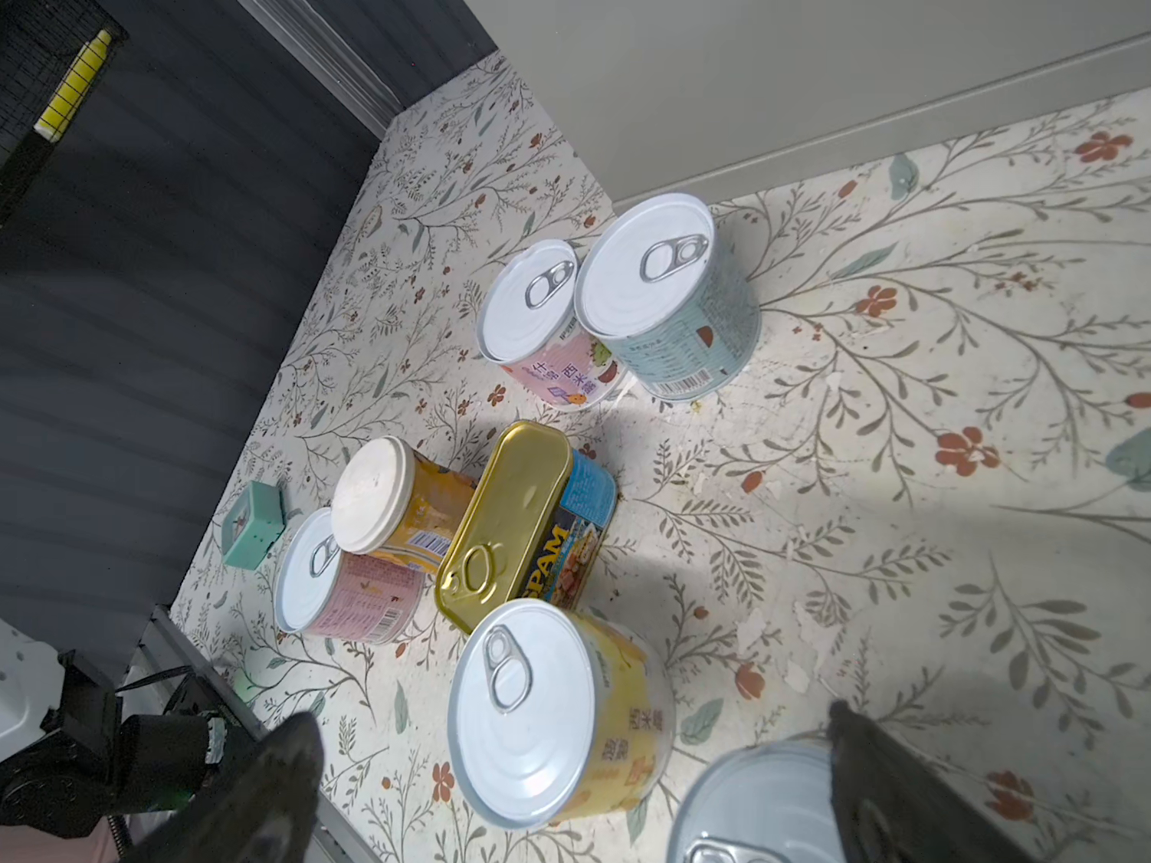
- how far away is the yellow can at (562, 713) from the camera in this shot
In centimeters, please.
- about 18.6 cm
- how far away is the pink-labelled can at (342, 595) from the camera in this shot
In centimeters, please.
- about 30.8 cm
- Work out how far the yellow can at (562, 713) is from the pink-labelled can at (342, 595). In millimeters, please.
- about 181 mm
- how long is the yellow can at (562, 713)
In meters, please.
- about 0.093 m
